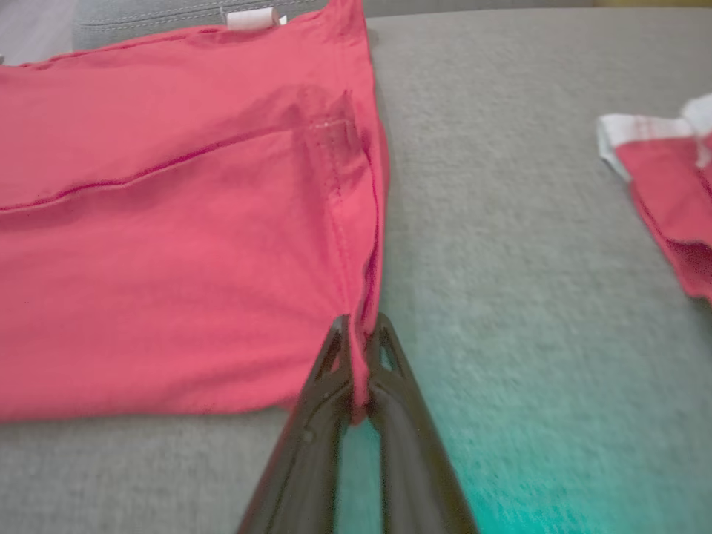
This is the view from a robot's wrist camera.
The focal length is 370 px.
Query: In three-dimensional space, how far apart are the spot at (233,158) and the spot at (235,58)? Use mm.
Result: 103 millimeters.
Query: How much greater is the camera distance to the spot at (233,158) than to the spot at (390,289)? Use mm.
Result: 22 millimeters.
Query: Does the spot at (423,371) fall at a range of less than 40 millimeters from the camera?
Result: Nope.
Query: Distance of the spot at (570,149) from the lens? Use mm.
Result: 142 millimeters.
